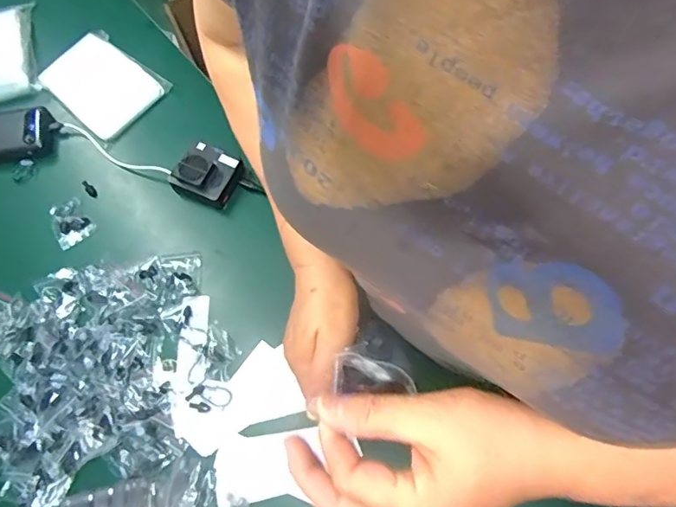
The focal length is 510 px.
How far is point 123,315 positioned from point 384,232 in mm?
480

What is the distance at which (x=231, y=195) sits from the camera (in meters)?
0.677

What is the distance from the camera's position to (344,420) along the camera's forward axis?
0.928 feet

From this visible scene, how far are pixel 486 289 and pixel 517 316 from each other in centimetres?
1.6

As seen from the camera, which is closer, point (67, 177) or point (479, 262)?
point (479, 262)

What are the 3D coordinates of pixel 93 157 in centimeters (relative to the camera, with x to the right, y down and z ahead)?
(-35.2, -13.7, 70.9)

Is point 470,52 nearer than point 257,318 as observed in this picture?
Yes

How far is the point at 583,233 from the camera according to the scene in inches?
6.78

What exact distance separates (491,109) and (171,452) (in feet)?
1.779

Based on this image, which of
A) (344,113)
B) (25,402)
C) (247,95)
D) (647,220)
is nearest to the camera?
(647,220)

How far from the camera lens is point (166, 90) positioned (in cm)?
73.9

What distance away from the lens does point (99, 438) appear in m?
0.553

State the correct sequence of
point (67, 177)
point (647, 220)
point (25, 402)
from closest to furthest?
point (647, 220) → point (25, 402) → point (67, 177)

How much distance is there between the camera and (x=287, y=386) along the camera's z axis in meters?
0.596

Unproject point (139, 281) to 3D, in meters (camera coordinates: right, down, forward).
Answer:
(-0.248, 0.035, 0.625)

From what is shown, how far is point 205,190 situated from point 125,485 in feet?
1.138

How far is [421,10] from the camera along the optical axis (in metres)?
0.159

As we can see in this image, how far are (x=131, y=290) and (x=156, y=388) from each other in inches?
4.86

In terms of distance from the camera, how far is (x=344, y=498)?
0.943 ft

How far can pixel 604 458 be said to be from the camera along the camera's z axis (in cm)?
26.6

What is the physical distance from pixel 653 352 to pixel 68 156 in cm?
74.8

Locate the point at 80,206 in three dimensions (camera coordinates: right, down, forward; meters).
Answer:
(-0.348, -0.064, 0.668)
